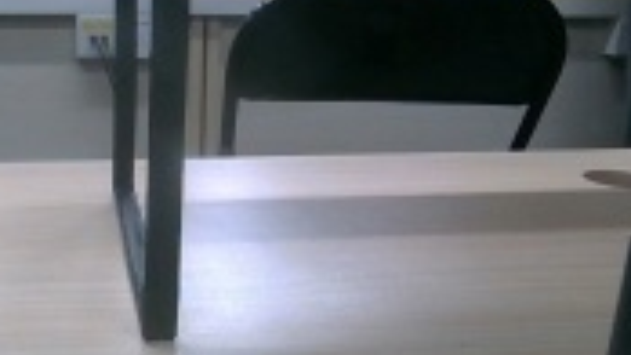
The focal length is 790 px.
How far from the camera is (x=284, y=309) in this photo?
14.75 inches

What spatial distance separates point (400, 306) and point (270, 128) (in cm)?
133.7

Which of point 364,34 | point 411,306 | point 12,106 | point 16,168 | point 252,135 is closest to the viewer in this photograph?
point 411,306

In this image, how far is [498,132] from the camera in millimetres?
1869

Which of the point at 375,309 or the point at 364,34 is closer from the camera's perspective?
the point at 375,309

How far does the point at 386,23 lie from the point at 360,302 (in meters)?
0.787

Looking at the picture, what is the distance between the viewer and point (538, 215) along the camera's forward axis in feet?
1.811

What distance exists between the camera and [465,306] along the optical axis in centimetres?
39.7

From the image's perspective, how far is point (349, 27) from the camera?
1.118m

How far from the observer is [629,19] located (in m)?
1.744

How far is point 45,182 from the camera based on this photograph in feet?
1.802

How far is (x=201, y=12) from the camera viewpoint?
162.7 cm

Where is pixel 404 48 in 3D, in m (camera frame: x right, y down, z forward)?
(0.117, -0.178, 1.155)

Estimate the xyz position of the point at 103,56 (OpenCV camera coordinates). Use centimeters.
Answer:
(-43.0, -24.8, 156.5)

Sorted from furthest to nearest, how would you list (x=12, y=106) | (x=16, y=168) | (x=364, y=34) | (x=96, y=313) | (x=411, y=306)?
(x=12, y=106)
(x=364, y=34)
(x=16, y=168)
(x=411, y=306)
(x=96, y=313)

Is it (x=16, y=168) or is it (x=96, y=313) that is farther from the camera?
(x=16, y=168)

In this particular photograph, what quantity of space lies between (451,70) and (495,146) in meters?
0.715

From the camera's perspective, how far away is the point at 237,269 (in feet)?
1.380

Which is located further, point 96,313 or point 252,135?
point 252,135

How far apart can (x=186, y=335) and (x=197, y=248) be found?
113 mm

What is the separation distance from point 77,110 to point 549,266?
128.5 centimetres

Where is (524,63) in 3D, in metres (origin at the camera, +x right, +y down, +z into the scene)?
(0.287, -0.161, 1.211)
